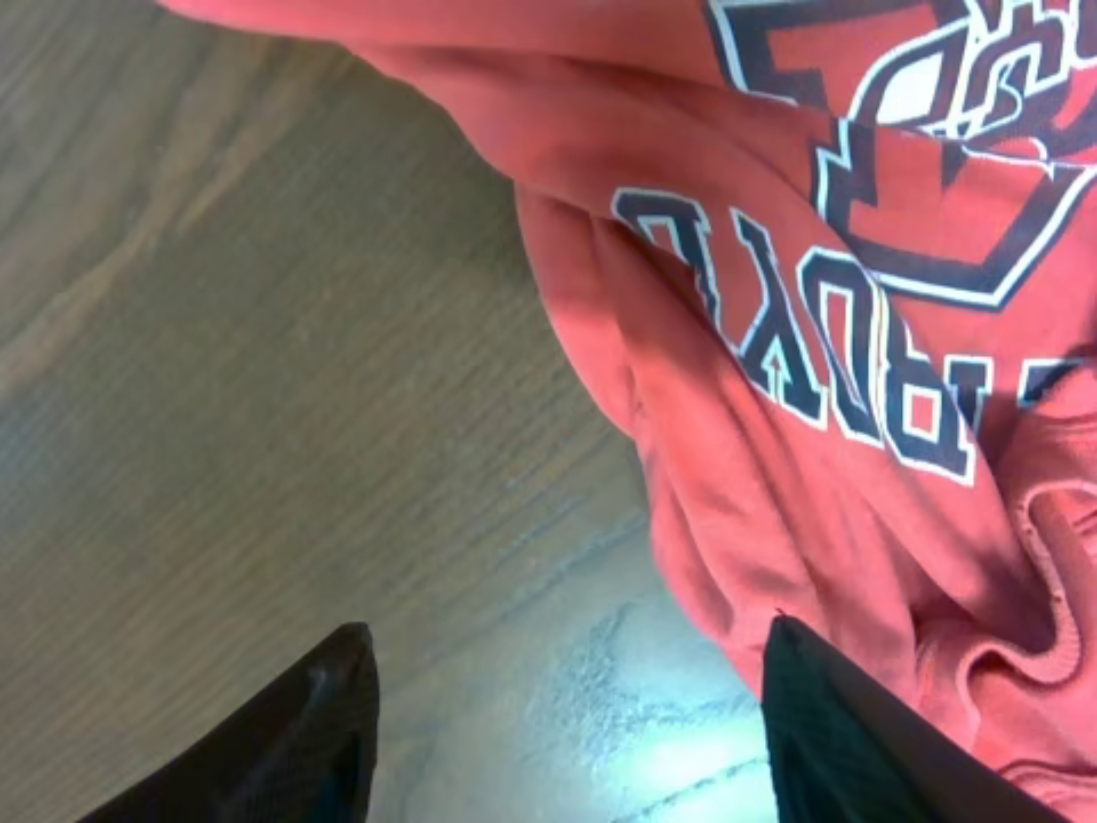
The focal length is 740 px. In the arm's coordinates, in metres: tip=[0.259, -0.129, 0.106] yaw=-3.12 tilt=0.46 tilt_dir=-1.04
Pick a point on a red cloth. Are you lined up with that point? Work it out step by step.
Red cloth: pixel (894, 168)
Where the gripper would land: (656, 533)
Error right in the picture ~ 0.055 m
Error up in the picture ~ 0.089 m
Picture right, in the arm's axes = (cos(yaw), sin(yaw)) = (cos(-3.12), sin(-3.12)) = (-1.000, -0.022)
Picture up, in the arm's axes = (-sin(yaw), cos(yaw)) = (0.022, -1.000)
Move = error right * picture right + error up * picture up = 0.055 * (-1.000, -0.022) + 0.089 * (0.022, -1.000) = (-0.053, -0.090) m
New position = tip + move = (0.259, -0.129) + (-0.053, -0.090) = (0.206, -0.219) m
Distance to move = sqrt((-0.053)**2 + (-0.090)**2) = 0.104 m
Lined up (within 0.02 m)? 0.104 >= 0.02, so no
